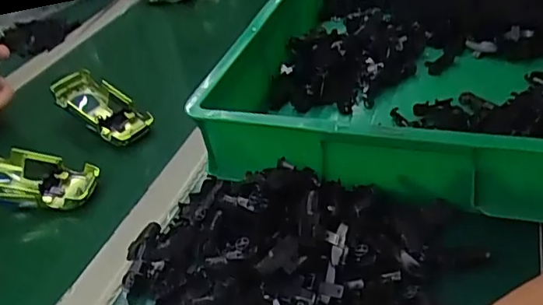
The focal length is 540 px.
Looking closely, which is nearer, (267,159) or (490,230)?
(490,230)

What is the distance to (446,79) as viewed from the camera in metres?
0.60

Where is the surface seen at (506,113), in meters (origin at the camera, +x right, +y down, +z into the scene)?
(0.207, -0.034, 0.473)

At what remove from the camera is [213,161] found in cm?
49.9

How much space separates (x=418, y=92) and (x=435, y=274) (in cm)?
27.7

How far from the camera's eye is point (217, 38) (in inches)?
41.30

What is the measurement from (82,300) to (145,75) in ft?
2.58

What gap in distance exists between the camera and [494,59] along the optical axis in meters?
0.62

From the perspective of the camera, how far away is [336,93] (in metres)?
0.57

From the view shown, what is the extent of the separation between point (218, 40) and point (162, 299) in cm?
74.5

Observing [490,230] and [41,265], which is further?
[41,265]

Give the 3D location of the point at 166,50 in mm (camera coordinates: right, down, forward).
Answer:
(-206, -200, 1053)

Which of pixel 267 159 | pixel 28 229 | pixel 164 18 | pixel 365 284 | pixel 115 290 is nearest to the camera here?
pixel 365 284

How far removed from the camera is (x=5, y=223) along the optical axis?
0.54 meters

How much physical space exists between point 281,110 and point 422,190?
20.2cm

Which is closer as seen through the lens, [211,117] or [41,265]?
[211,117]

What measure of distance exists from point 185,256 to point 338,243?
0.12 metres

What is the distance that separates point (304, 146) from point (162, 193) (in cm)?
14.1

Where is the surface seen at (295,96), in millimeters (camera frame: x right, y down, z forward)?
(26, -61, 583)

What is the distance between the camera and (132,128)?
602 millimetres

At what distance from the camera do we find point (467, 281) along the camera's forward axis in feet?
1.23

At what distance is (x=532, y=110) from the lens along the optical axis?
1.526 ft

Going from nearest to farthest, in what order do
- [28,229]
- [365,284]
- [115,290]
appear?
[365,284] < [115,290] < [28,229]
